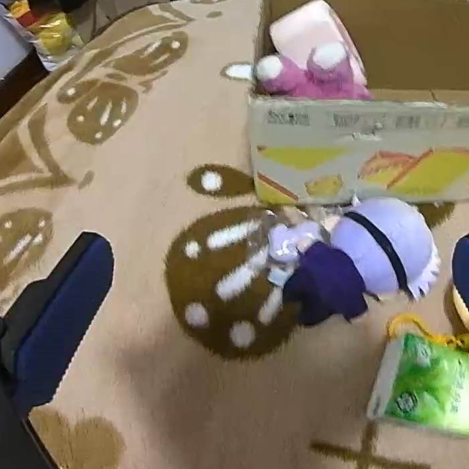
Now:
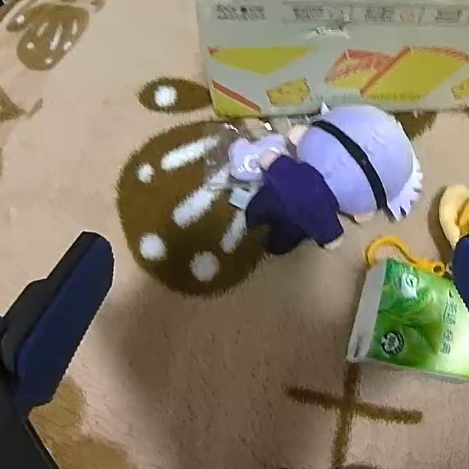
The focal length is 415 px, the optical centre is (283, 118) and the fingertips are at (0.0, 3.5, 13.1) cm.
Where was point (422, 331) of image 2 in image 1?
[433, 394]
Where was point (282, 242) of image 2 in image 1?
[313, 316]
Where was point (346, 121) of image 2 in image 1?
[374, 213]
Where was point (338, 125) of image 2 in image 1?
[367, 216]
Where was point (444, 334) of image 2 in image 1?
[453, 396]
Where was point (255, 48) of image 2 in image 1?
[298, 148]
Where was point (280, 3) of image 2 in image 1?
[323, 113]
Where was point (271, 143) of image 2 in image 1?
[307, 230]
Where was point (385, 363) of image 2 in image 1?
[400, 421]
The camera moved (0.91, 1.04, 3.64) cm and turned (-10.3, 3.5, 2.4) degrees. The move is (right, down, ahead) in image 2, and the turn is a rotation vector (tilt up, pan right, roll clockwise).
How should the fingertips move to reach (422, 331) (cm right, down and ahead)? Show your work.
Same point in image 1: (433, 394)
Lens distortion: too large to triangulate
Depth ≈ 17.7 cm
Right of the camera ≈ 6.8 cm
Down from the camera ≈ 10.5 cm
Offset = (right, down, depth) - fingertips = (6.8, 10.5, 17.7) - (0.0, 3.5, 13.1) = (6.8, 7.0, 4.6) cm
Would closing now pinch that exact spot? no
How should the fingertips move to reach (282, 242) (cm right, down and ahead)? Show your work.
Same point in image 1: (313, 316)
Lens distortion: too large to triangulate
Depth ≈ 23.1 cm
Right of the camera ≈ -0.1 cm
Down from the camera ≈ 7.1 cm
Offset = (right, down, depth) - fingertips = (-0.1, 7.1, 23.1) - (0.0, 3.5, 13.1) = (-0.1, 3.6, 10.0) cm
Would closing now pinch that exact spot? no
